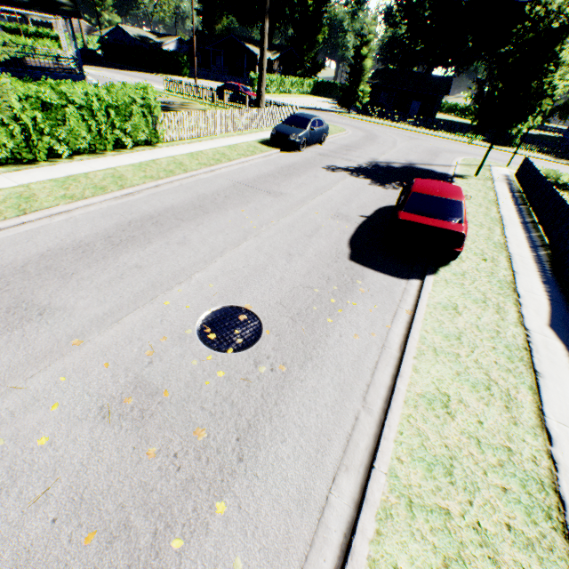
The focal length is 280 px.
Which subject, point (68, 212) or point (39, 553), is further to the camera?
point (68, 212)

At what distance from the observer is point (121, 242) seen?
668 cm

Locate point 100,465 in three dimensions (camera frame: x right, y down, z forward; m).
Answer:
(-2.04, 2.01, 3.16)

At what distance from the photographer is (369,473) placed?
3.44m

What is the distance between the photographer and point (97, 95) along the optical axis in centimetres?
1055

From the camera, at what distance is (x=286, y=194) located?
10.6m

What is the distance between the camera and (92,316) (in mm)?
4797

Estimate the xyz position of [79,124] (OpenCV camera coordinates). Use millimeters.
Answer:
(-7338, -5715, 10188)

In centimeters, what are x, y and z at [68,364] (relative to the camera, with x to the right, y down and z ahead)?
(-309, 114, 406)

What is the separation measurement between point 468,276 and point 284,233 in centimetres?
499

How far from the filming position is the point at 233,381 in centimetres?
420

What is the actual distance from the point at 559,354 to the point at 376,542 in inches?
207

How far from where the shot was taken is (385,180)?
552 inches

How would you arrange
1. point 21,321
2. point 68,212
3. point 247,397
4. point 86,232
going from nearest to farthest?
point 247,397 < point 21,321 < point 86,232 < point 68,212

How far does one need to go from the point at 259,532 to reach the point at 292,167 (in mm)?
13410

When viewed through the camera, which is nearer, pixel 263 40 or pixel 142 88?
pixel 142 88

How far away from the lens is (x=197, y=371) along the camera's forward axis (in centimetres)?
425

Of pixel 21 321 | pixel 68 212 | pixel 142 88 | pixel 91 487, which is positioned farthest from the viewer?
pixel 142 88

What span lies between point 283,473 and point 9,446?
3.10 metres

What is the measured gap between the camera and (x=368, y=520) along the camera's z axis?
9.87 ft

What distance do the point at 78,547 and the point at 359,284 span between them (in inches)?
233

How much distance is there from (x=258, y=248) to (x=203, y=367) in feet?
12.2

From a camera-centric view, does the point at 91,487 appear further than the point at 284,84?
No
